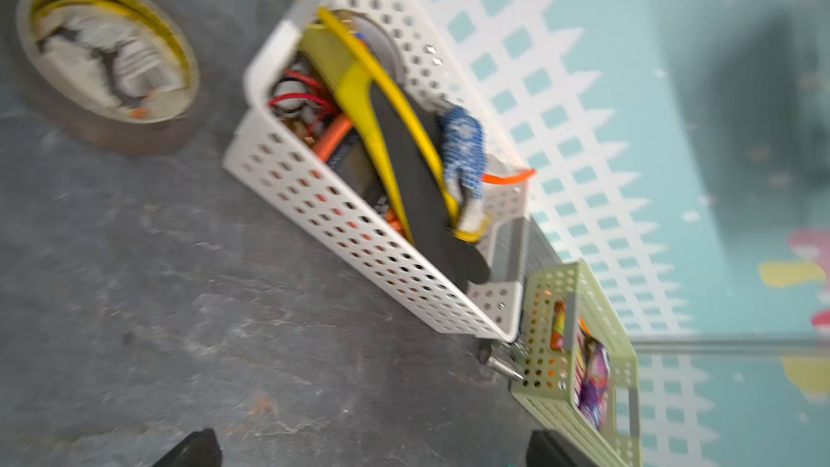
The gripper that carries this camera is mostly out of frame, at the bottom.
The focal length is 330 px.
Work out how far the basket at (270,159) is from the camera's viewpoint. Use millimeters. 206
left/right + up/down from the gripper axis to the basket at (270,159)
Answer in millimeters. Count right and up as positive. -61, 52
